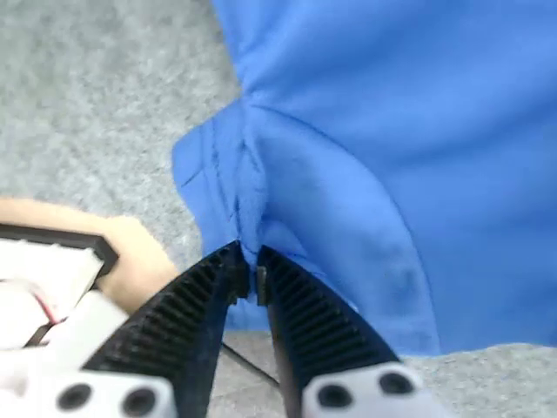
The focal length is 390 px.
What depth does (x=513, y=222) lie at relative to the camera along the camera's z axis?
0.134 meters

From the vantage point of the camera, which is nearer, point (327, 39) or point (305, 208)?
point (327, 39)

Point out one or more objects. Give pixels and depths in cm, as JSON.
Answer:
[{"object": "blue shirt", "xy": [392, 131], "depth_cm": 12.6}]

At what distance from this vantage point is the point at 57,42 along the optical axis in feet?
0.431

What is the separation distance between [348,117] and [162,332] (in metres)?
0.083

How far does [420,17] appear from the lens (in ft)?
0.357

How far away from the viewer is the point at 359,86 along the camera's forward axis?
121 millimetres

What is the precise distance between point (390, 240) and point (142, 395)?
0.327 ft

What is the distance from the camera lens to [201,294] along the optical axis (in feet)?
0.352

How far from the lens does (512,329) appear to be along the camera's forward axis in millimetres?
152

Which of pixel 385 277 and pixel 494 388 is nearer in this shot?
pixel 385 277

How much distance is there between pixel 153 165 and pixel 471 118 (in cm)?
11.0

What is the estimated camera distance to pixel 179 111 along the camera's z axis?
0.138m

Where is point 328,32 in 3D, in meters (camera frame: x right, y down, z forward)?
(0.015, -0.048, 0.110)

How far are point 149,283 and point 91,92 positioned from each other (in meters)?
0.089

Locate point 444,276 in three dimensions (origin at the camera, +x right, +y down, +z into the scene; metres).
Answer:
(0.064, 0.027, 0.148)

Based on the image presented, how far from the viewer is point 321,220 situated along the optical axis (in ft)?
0.471

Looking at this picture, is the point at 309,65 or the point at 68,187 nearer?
the point at 309,65
